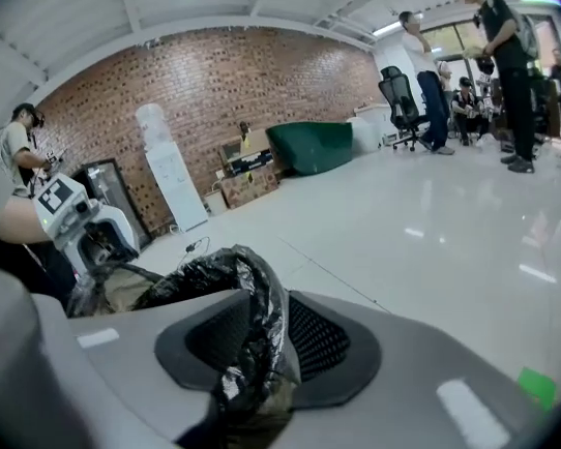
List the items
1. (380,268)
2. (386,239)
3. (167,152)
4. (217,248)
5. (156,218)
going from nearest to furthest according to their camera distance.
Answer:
1. (380,268)
2. (386,239)
3. (217,248)
4. (167,152)
5. (156,218)

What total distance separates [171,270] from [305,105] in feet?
9.14

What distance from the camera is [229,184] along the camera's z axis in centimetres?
153.1

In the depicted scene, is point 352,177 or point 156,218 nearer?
point 352,177

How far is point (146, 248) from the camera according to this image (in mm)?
1351

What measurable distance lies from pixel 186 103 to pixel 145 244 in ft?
5.71

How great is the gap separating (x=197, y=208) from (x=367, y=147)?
2.59 meters

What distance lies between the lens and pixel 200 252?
3.060 feet

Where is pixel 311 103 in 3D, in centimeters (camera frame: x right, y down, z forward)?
(53.1, -197.4, 214.7)

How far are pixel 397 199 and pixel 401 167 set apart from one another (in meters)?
0.75

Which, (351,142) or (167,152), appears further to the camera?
(351,142)

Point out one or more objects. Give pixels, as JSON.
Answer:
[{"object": "bag", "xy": [272, 320]}]

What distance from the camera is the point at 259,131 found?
1.55m

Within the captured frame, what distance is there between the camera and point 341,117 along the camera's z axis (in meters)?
2.52

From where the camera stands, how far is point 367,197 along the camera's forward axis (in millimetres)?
935

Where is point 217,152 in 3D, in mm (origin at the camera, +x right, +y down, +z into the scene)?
(-776, -895, 1737)

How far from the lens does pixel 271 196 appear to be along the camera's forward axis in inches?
63.90

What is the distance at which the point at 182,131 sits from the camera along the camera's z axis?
1460mm
